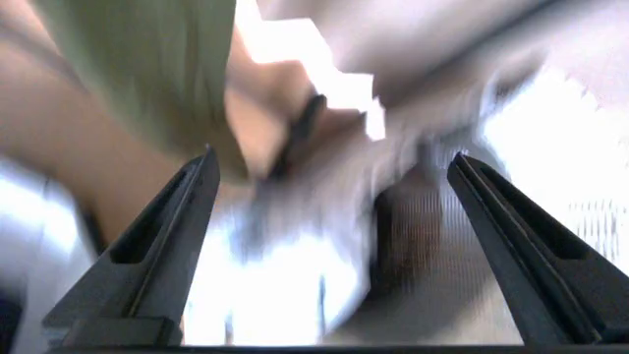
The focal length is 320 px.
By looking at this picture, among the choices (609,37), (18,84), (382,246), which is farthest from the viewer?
(382,246)

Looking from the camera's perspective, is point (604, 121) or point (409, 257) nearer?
point (604, 121)

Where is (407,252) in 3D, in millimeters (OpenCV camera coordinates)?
(205, 166, 700)

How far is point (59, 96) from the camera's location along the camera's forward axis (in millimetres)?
546

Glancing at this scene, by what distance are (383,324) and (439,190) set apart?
0.31 meters

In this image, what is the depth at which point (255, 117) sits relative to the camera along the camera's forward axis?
2.174ft

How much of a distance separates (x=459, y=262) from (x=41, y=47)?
2.732 feet

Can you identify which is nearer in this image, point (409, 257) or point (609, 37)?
point (609, 37)

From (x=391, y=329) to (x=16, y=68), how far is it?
0.77 metres

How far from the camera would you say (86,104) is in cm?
56.7

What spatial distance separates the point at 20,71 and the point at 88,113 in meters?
0.12

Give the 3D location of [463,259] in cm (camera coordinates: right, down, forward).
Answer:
(28.1, 15.6, 59.8)

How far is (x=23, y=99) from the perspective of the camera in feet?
1.73

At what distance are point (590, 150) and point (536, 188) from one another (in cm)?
9.2

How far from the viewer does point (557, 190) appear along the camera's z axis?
501mm

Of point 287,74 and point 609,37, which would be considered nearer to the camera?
point 609,37

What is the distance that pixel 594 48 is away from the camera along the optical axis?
1.294ft

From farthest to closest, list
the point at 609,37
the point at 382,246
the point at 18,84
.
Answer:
the point at 382,246, the point at 18,84, the point at 609,37

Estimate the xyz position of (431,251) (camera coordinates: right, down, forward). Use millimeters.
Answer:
(246, 156, 665)

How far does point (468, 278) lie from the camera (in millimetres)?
558

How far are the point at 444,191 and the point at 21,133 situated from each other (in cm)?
80.7

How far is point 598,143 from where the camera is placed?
44.7 centimetres

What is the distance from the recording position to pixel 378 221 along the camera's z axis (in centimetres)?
76.0
